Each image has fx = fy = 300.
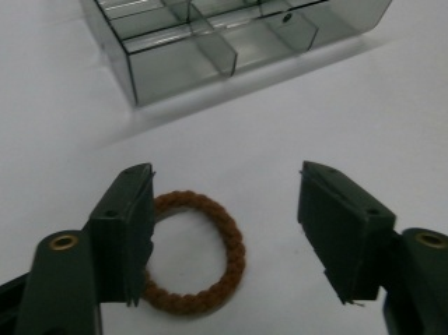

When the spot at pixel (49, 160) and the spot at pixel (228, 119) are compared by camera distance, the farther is the spot at pixel (228, 119).
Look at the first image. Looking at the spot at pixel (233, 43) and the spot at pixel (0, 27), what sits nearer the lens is the spot at pixel (233, 43).
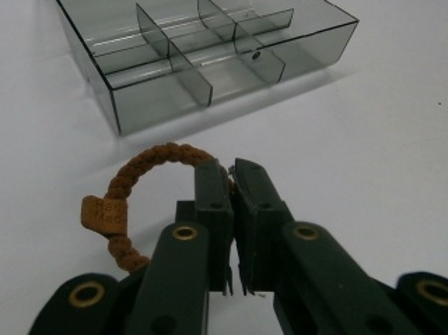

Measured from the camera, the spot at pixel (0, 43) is twenty-three centimetres away.
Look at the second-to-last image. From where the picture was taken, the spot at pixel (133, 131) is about seventeen centimetres away.
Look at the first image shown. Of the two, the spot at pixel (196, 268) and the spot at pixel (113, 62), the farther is the spot at pixel (113, 62).
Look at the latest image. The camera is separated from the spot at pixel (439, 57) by twenty-nine centimetres.
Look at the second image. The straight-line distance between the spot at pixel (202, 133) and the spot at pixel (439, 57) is twenty-four centimetres.
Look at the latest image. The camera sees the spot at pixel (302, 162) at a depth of nineteen centimetres.
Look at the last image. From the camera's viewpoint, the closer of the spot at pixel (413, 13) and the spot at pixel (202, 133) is the spot at pixel (202, 133).
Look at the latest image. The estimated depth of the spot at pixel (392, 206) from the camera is eighteen centimetres.
